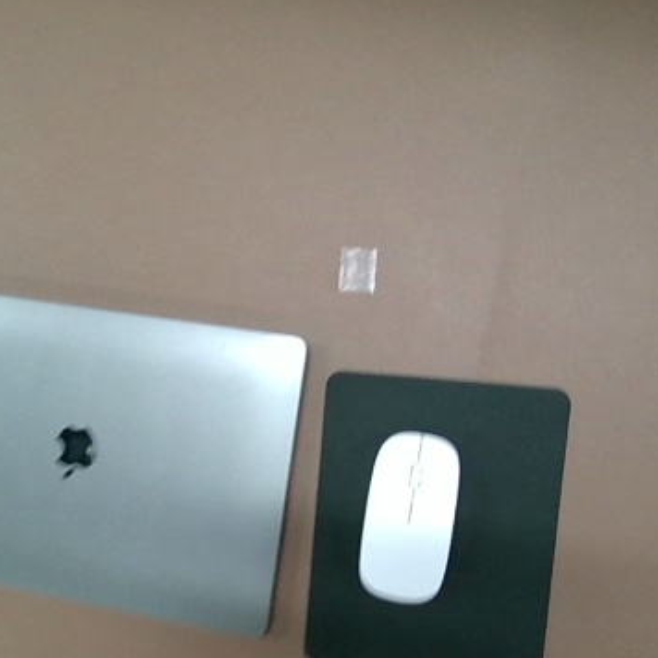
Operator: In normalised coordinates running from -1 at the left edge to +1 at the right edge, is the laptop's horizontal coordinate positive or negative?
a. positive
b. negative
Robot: b.
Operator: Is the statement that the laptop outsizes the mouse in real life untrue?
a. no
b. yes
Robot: a.
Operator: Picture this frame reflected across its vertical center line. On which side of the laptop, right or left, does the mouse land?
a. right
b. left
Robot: b.
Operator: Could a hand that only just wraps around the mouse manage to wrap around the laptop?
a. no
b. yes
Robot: a.
